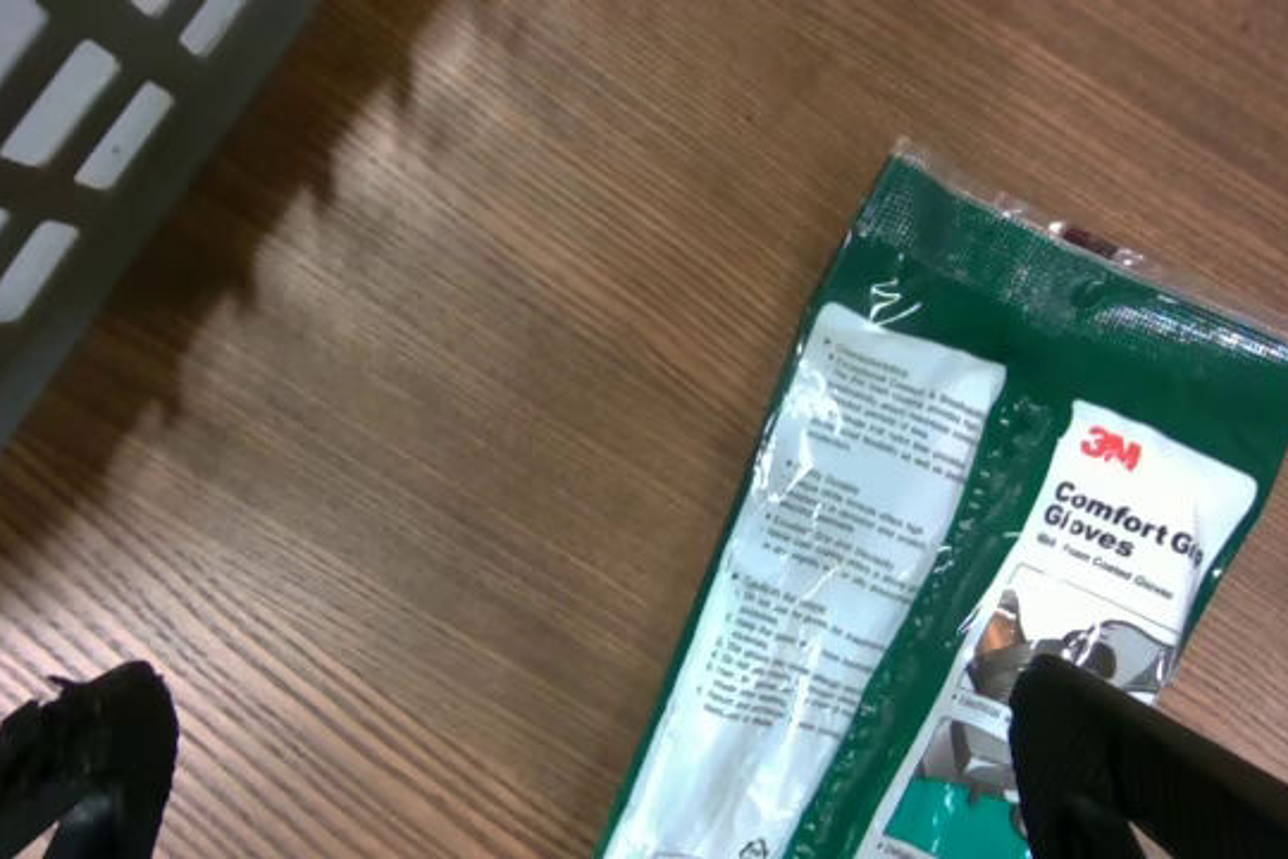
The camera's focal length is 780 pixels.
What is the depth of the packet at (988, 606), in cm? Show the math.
Actual span ~ 12.6 cm
Edge pixels: (741, 494), (1162, 686)
Span in pixels = sqrt((1162 - 741)**2 + (686 - 494)**2) = 463 px
Depth = focal length * actual span / span in pixels = 780 * 12.6 / 463 = 21.2 cm
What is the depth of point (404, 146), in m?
0.217
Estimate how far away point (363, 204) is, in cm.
21.7
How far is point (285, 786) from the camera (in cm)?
22.6
